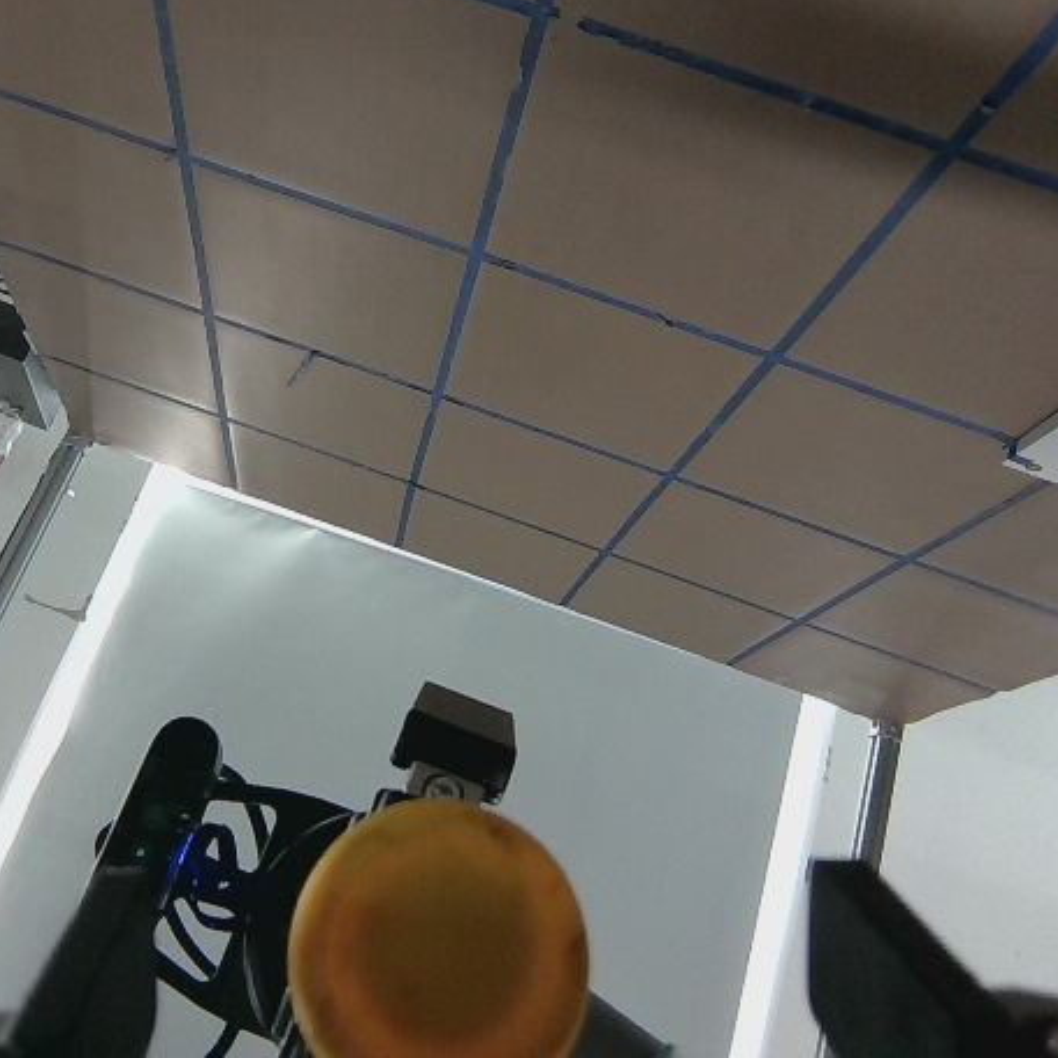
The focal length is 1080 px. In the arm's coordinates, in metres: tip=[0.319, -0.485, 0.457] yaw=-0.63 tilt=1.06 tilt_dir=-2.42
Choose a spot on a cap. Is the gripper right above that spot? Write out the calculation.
Cap: pixel (444, 933)
Spot straight below the gripper: above the picture
Error right in the picture ≈ -0.002 m
Error up in the picture ≈ -0.001 m
Picture right, in the arm's axes = (cos(yaw), sin(yaw)) = (cos(-0.63), sin(-0.63)) = (0.808, -0.589)
Picture up, in the arm's axes = (-sin(yaw), cos(yaw)) = (0.589, 0.808)
Move = error right × picture right + error up × picture up = -0.002 × (0.808, -0.589) + (-0.001) × (0.589, 0.808) = (-0.002, 0.000) m
New position = tip + move = (0.319, -0.485) + (-0.002, 0.000) = (0.317, -0.485) m
Distance to move = √((-0.002)² + 0.000²) = 0.002 m
Lined up (within 0.02 m)? 0.002 < 0.02, so yes
